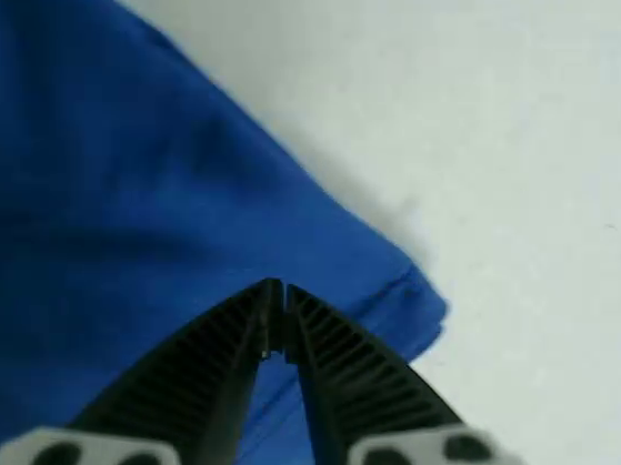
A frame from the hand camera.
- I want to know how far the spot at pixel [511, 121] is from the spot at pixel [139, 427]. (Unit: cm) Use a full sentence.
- Measured in 3D, the distance from the spot at pixel [511, 121] to the spot at pixel [139, 427] is 14.7 cm.
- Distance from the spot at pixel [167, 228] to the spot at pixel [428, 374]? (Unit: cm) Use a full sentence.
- The 3D distance between the spot at pixel [428, 374] and the spot at pixel [167, 228] comes to 11.6 cm.
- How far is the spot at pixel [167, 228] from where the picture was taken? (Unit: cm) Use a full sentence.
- Measured from the camera, the spot at pixel [167, 228] is 17.0 cm away.
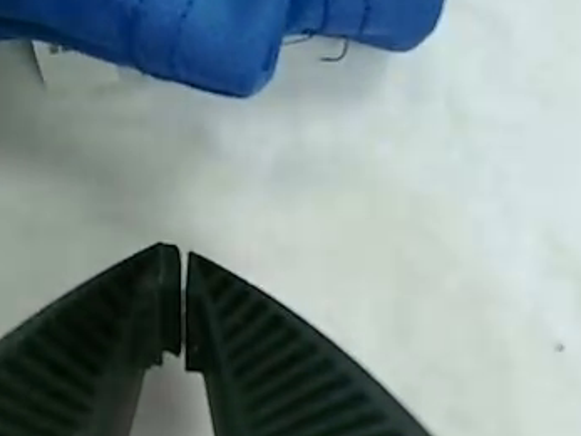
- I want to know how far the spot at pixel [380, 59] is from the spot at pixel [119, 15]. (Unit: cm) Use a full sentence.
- Measured in 3D, the distance from the spot at pixel [380, 59] to the spot at pixel [119, 15] is 5.3 cm.
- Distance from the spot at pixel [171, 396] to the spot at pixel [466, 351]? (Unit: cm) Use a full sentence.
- The 3D distance between the spot at pixel [466, 351] and the spot at pixel [171, 396] comes to 5.2 cm.
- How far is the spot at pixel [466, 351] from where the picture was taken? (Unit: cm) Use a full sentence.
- Measured from the camera, the spot at pixel [466, 351] is 13.5 cm away.
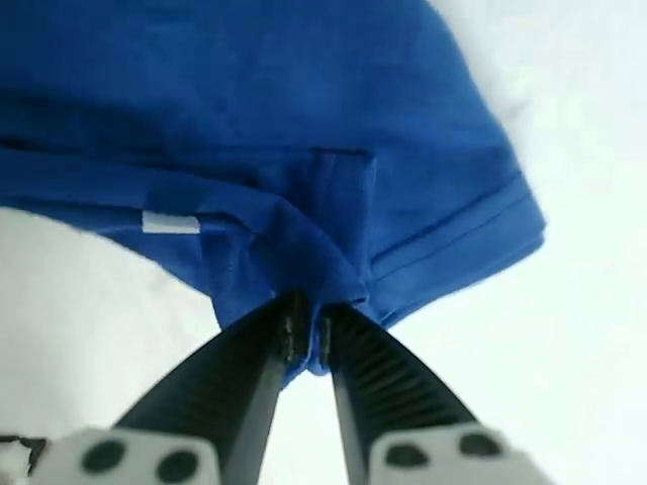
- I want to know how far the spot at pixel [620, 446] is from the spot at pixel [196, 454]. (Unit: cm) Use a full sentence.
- Measured in 3D, the distance from the spot at pixel [620, 446] to the spot at pixel [196, 454] is 23.7 cm.
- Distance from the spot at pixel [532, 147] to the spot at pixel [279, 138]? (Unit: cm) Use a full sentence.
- The 3D distance between the spot at pixel [279, 138] and the spot at pixel [532, 147] comes to 9.0 cm.
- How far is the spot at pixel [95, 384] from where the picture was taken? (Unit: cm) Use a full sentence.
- Measured from the camera, the spot at pixel [95, 384] is 22.5 cm away.
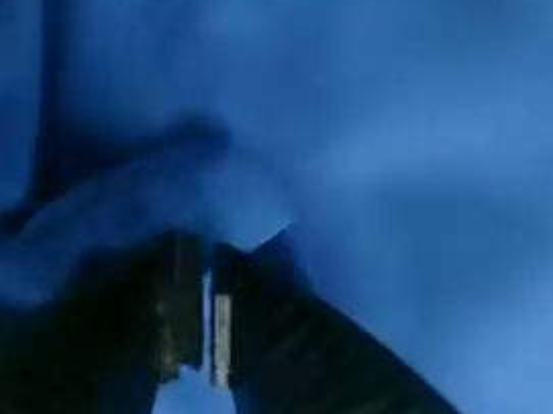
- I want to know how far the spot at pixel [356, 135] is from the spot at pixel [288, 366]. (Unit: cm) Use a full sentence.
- Measured in 3D, the distance from the spot at pixel [356, 135] to the spot at pixel [288, 366] is 3.6 cm.
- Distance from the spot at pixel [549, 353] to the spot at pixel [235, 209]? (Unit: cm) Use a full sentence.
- The 3D distance between the spot at pixel [235, 209] and the spot at pixel [549, 353] comes to 5.4 cm.
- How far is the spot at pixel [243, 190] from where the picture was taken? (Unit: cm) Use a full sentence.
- Measured from the camera, the spot at pixel [243, 190] is 12.7 cm away.
